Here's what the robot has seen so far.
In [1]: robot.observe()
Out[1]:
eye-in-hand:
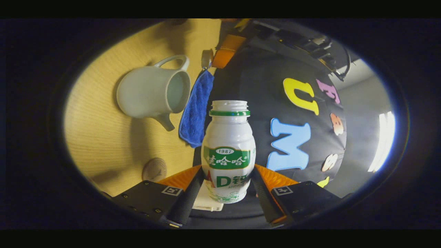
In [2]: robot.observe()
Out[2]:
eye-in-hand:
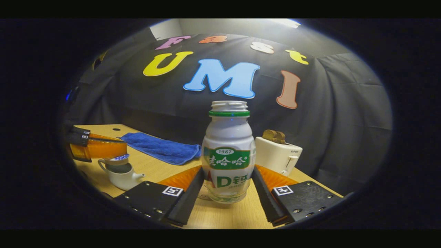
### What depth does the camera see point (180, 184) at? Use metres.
About 0.089 m.

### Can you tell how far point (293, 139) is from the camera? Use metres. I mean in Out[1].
About 0.518 m.

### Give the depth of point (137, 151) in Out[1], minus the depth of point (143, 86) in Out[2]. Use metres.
-0.351 m.

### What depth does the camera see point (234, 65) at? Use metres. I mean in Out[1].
About 0.543 m.

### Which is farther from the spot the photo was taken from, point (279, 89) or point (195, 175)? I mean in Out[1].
Point (279, 89).

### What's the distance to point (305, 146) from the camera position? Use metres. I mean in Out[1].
About 0.504 m.

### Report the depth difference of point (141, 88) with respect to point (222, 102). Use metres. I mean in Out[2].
About 0.377 m.

